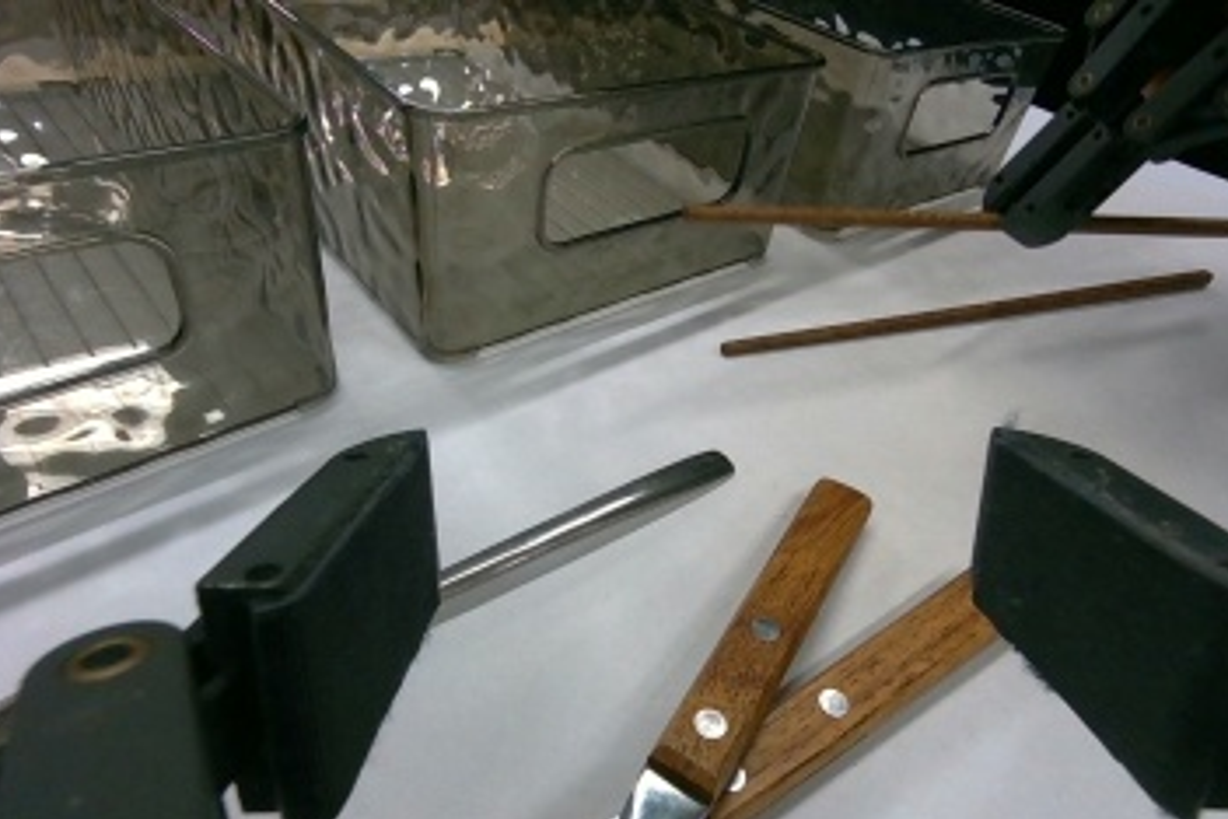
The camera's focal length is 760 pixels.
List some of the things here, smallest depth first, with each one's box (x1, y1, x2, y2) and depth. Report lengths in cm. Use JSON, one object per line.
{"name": "silver metal utensil", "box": [434, 452, 735, 623], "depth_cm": 17.6}
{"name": "transparent gray plastic bin", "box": [182, 0, 819, 357], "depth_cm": 19.5}
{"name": "transparent gray plastic bin", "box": [735, 0, 1064, 206], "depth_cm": 30.8}

